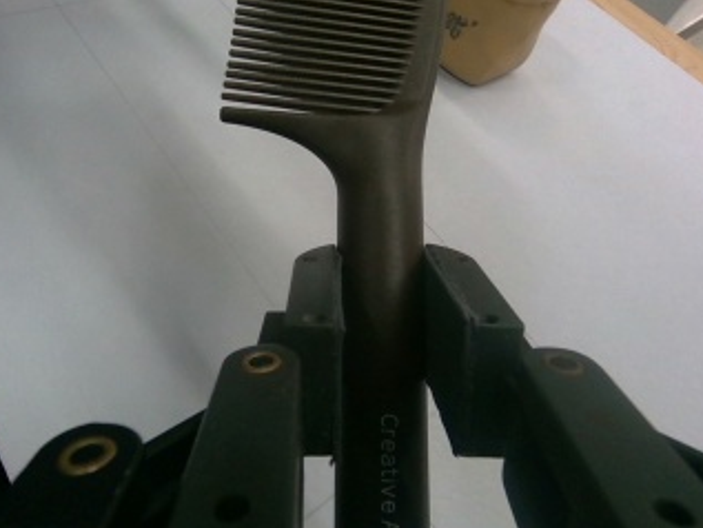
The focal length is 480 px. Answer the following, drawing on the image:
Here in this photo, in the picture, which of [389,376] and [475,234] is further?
[475,234]

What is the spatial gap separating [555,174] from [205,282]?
0.707 feet

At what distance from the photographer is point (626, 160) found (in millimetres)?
316

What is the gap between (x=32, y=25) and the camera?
264 mm

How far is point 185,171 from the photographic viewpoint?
235mm

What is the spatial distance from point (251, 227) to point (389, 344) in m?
0.15

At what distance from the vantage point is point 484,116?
0.31 m

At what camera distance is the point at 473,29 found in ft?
0.94

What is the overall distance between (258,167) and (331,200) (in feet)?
0.14

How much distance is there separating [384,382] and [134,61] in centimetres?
26.1

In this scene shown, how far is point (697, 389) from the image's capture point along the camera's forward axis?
235 mm

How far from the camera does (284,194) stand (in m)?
0.24

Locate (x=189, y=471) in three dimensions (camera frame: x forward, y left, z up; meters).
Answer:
(0.050, 0.017, -0.022)

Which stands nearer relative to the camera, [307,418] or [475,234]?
[307,418]

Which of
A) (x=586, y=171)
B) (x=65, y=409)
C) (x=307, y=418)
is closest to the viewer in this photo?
(x=307, y=418)

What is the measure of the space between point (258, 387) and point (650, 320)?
0.821 ft

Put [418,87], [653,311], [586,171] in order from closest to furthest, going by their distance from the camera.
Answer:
[418,87] < [653,311] < [586,171]

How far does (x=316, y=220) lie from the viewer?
0.780ft

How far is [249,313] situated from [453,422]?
0.14 metres

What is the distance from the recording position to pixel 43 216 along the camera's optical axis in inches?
8.12

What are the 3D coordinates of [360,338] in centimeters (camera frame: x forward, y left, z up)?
(8.7, -0.2, -1.3)

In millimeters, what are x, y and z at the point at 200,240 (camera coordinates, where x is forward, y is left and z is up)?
(217, 69, 11)

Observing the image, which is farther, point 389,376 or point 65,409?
point 65,409
